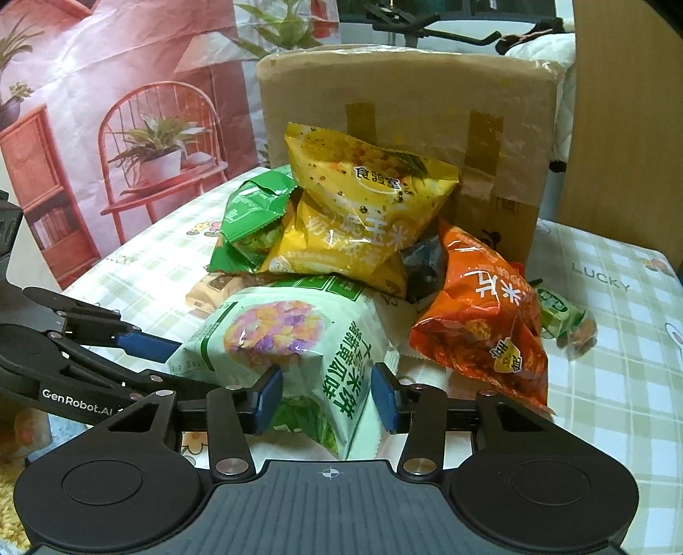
Comparing the yellow bag at (367,222) and the taped cardboard box at (406,107), the more distant object is the taped cardboard box.
Of the spot at (465,130) and the spot at (213,366), the shallower in depth is the spot at (213,366).
The orange bag at (483,329) sits 17 cm from the camera.
The distance from the camera to the spot at (448,201) is 27 cm.
